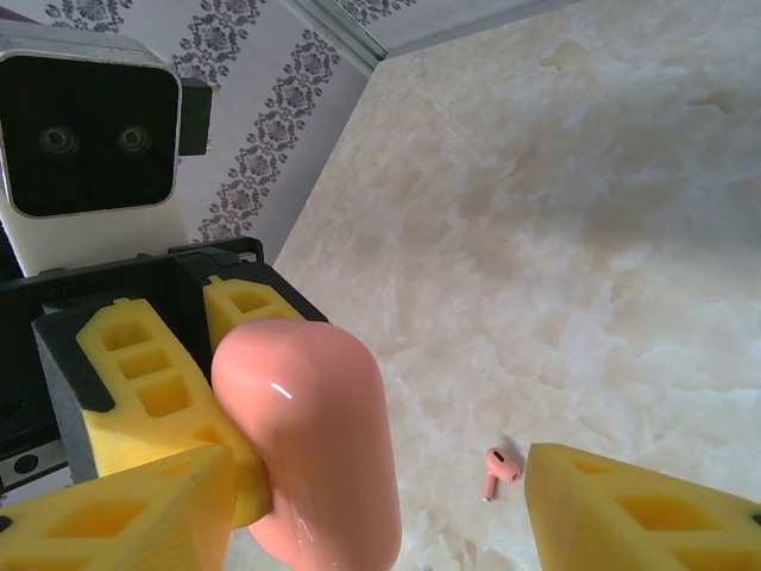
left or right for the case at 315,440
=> Left.
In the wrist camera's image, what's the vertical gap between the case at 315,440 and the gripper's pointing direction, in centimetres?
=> 1.0 cm up.
